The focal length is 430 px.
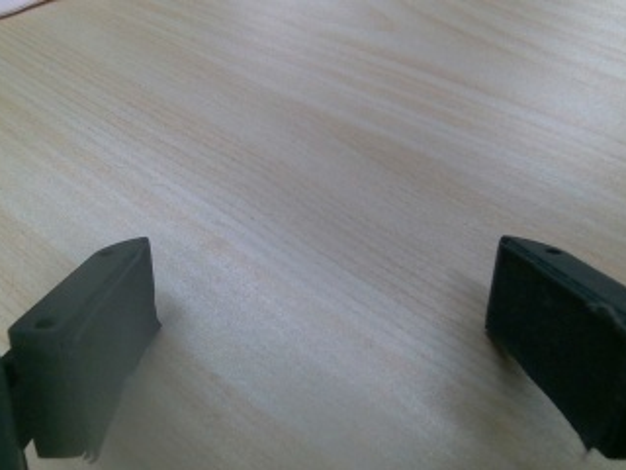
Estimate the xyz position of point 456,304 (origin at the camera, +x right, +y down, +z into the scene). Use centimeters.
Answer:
(3.5, 1.7, 10.8)

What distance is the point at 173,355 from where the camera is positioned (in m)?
0.10

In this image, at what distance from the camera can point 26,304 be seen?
0.10m

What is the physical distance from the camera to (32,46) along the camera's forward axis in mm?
145

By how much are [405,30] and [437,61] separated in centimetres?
1.9

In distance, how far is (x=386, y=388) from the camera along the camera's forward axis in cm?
9.7

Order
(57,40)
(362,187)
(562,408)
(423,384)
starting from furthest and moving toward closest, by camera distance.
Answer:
(57,40) → (362,187) → (423,384) → (562,408)

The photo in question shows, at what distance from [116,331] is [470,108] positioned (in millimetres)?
124

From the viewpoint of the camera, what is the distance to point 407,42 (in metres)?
0.15

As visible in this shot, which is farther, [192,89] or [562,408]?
[192,89]

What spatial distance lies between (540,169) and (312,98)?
73 mm

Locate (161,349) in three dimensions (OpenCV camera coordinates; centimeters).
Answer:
(-3.6, 2.7, 9.8)

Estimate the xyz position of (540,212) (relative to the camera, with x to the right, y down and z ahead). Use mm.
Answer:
(63, -6, 123)

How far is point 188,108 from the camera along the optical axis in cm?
13.5

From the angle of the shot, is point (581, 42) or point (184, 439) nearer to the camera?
point (184, 439)

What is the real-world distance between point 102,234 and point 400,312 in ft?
0.27

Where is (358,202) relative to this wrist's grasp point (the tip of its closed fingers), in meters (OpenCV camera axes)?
(0.012, -0.016, 0.008)

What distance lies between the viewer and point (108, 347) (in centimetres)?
6.6

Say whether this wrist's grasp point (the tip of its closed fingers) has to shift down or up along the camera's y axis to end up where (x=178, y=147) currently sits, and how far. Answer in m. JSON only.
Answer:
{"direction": "up", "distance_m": 0.033}

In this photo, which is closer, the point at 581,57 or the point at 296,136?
the point at 296,136

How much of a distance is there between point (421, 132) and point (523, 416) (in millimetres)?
82

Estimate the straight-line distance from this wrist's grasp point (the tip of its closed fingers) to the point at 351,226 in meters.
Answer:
0.01

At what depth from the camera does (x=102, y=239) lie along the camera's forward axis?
0.11m

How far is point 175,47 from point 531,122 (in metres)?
0.12

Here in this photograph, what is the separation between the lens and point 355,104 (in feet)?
0.46

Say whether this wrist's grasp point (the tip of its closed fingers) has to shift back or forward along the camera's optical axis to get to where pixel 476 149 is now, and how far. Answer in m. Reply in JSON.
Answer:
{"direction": "forward", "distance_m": 0.020}

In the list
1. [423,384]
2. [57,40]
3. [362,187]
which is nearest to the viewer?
[423,384]
